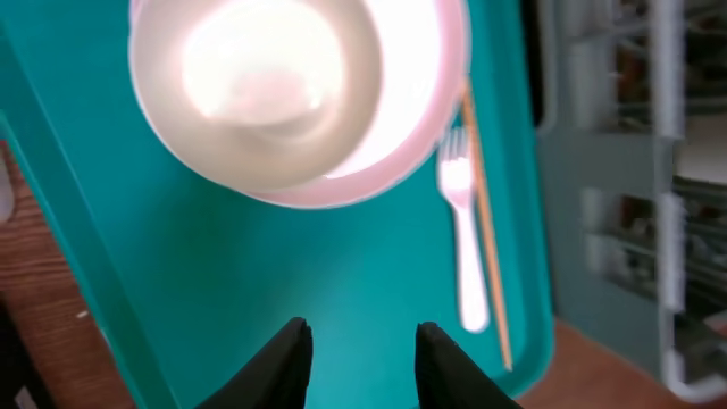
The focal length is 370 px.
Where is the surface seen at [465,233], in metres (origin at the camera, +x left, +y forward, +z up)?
(-0.072, 0.265, -0.020)

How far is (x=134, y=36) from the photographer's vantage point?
0.622 ft

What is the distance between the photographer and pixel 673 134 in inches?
6.74

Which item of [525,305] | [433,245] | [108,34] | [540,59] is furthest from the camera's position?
[525,305]

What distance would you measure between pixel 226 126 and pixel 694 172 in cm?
30.7

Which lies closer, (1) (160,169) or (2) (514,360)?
(1) (160,169)

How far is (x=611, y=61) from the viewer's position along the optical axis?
192mm

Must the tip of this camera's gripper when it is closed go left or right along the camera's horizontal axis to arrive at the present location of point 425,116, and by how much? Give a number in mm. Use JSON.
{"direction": "right", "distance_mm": 40}

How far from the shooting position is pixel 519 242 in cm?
28.2

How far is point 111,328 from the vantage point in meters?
0.23

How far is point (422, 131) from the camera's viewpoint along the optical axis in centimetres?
23.8

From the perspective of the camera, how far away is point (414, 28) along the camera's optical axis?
0.753ft

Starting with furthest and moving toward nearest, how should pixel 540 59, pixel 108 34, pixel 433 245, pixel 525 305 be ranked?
pixel 525 305 > pixel 433 245 > pixel 540 59 > pixel 108 34

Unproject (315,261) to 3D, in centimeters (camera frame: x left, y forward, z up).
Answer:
(3.4, 25.7, -3.9)

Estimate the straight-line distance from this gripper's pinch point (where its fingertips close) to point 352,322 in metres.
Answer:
0.18

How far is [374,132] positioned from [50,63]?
0.19m

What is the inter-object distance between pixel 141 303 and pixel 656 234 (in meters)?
0.31

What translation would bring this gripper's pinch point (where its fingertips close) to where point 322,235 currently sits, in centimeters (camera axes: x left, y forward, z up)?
(2.8, 15.8, 1.3)

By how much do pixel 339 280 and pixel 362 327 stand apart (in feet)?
0.14

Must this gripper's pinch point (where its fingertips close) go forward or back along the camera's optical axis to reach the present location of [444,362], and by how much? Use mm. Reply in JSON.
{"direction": "back", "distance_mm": 26}

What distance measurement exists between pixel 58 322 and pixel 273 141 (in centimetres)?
18.1

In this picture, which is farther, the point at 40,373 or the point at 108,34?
the point at 40,373

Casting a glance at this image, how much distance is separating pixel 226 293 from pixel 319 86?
150 mm

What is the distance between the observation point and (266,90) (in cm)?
22.1

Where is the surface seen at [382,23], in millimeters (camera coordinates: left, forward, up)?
(-11, 226, 112)

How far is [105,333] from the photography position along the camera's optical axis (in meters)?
0.23

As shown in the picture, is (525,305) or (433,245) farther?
(525,305)
